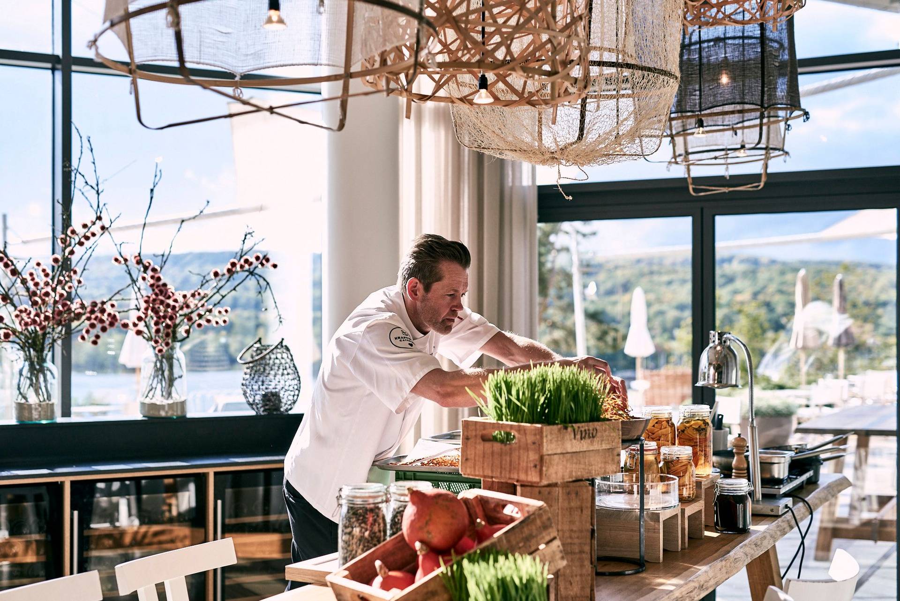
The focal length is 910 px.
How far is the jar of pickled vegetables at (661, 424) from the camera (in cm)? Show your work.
Edge pixels: (659, 405), (659, 448)
True size ≈ 10.5 cm
Apparent size = 448 − 405 = 43 px
Distance = focal length × true size / apparent size = 910 × 10.5 / 43 = 222.2 cm
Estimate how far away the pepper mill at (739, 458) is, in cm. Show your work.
Edge pixels: (739, 433), (740, 478)
True size ≈ 11.9 cm
Apparent size = √((740 − 739)² + (478 − 433)²) = 45 px
Distance = focal length × true size / apparent size = 910 × 11.9 / 45 = 240.6 cm
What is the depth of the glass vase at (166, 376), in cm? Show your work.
Edge pixels: (177, 344), (177, 417)
True size ≈ 30.8 cm
Apparent size = 417 − 344 = 73 px
Distance = focal length × true size / apparent size = 910 × 30.8 / 73 = 383.9 cm
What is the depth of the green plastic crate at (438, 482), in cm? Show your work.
Edge pixels: (394, 474), (481, 487)
True size ≈ 19.2 cm
Apparent size = √((481 − 394)² + (487 − 474)²) = 88 px
Distance = focal length × true size / apparent size = 910 × 19.2 / 88 = 198.5 cm
